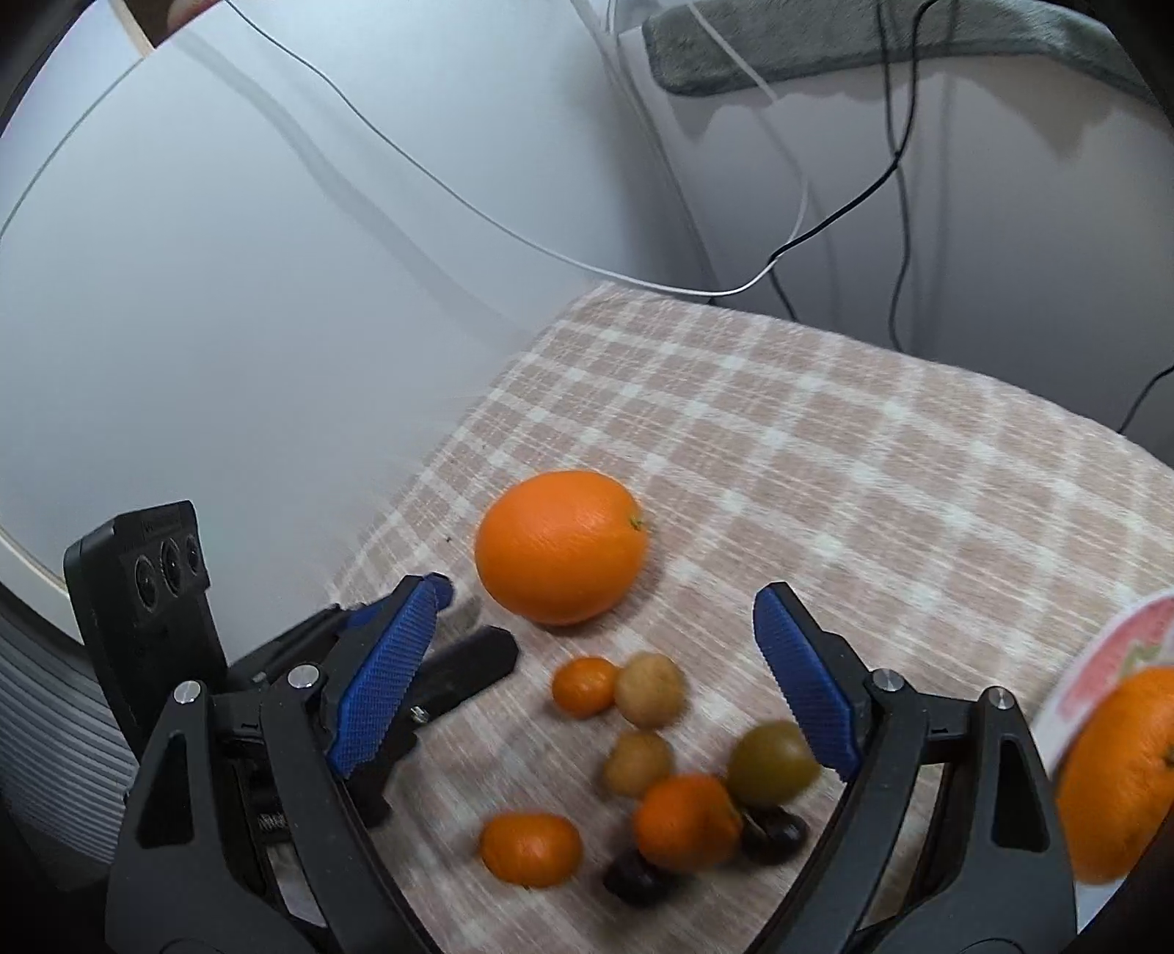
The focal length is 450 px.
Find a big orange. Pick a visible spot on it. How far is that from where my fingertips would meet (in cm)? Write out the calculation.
Where the fingertips would meet: pixel (594, 588), depth ≈ 12.9 cm
Big orange: pixel (560, 548), depth ≈ 16.6 cm
Forward = object depth − fingertip depth = 16.6 − 12.9 = 3.7 cm
Right of the fingertips ≈ -1.2 cm
Down from the fingertips ≈ -0.5 cm
Total distance = √(forward² + right² + down²) = √(3.7² + (-1.2)² + (-0.5)²) = 3.9 cm
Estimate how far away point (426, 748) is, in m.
0.192
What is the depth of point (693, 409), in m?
0.243
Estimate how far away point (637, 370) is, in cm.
28.2
